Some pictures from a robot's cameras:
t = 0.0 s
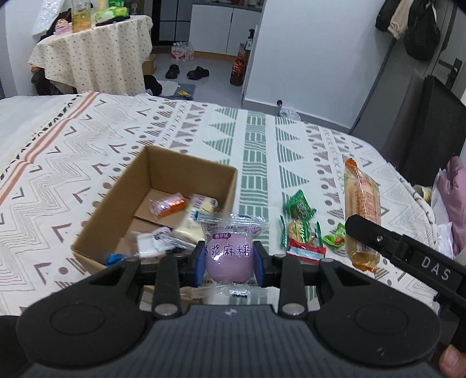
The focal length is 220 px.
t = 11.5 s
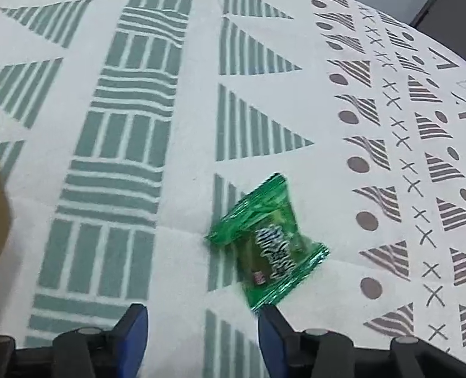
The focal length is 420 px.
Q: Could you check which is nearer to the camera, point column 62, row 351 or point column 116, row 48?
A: point column 62, row 351
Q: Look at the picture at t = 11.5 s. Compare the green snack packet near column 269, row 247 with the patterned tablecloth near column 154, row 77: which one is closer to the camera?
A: green snack packet
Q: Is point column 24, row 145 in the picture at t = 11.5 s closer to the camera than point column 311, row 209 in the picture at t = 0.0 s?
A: Yes
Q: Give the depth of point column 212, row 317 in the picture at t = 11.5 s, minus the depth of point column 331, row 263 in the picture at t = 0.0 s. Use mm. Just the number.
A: 109
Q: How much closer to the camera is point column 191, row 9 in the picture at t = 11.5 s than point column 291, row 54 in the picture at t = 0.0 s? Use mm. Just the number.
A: 859
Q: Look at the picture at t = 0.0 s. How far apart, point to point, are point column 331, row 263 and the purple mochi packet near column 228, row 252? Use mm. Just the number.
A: 65
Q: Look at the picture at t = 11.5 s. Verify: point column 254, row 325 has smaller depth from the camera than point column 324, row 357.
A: No
